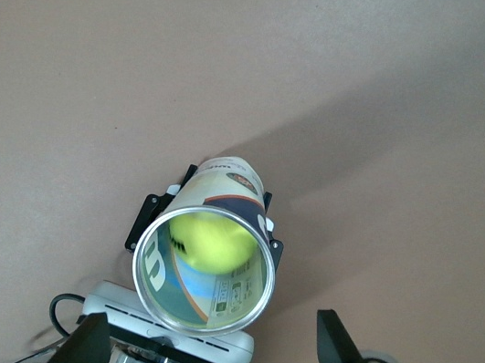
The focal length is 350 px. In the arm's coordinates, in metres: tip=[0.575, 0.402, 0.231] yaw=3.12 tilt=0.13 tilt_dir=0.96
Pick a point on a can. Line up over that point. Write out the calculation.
Can: at (196, 303)
Where the gripper would land: (227, 254)
Gap right in the image ≈ -0.017 m
Gap up in the image ≈ -0.024 m
Image right, in the arm's axes = (cos(yaw), sin(yaw)) = (cos(3.12), sin(3.12)) = (-1.000, 0.022)
Image up, in the arm's axes = (-sin(yaw), cos(yaw)) = (-0.022, -1.000)
Move = gap right * image right + gap up * image up = -0.017 * (-1.000, 0.022) + (-0.024) * (-0.022, -1.000) = (0.018, 0.024) m
New position = tip + move = (0.575, 0.402) + (0.018, 0.024) = (0.593, 0.426) m
Distance to move = sqrt(0.018^2 + 0.024^2) = 0.030 m
Lined up already (within 0.02 m)? 0.030 >= 0.02, so no
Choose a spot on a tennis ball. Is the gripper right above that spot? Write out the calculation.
Tennis ball: at (213, 243)
Where the gripper would land: (227, 254)
Gap right in the image ≈ -0.009 m
Gap up in the image ≈ 0.008 m
Image right, in the arm's axes = (cos(yaw), sin(yaw)) = (cos(3.12), sin(3.12)) = (-1.000, 0.022)
Image up, in the arm's axes = (-sin(yaw), cos(yaw)) = (-0.022, -1.000)
Move = gap right * image right + gap up * image up = -0.009 * (-1.000, 0.022) + 0.008 * (-0.022, -1.000) = (0.009, -0.008) m
New position = tip + move = (0.575, 0.402) + (0.009, -0.008) = (0.584, 0.394) m
Distance to move = sqrt(0.009^2 + (-0.008)^2) = 0.012 m
Lined up (within 0.02 m)? 0.012 < 0.02, so yes
